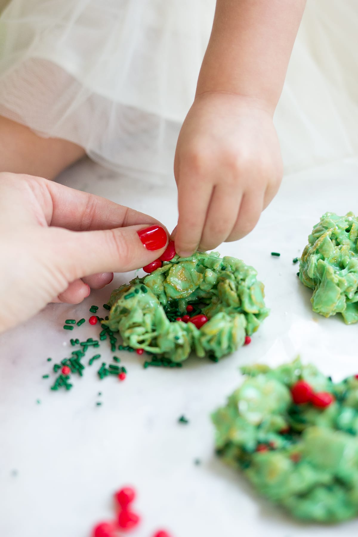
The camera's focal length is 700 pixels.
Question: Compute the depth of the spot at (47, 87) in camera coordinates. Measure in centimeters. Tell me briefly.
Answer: 42.7 centimeters, roughly.

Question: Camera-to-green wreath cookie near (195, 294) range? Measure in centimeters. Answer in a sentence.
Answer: The camera is 36.9 centimeters from the green wreath cookie near (195, 294).

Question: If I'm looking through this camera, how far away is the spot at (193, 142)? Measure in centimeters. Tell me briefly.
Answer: Looks like 33.0 centimeters.

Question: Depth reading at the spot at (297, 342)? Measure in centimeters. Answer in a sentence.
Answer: It's roughly 35.7 centimeters from the lens.

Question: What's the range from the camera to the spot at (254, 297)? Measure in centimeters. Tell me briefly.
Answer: Roughly 34.3 centimeters.

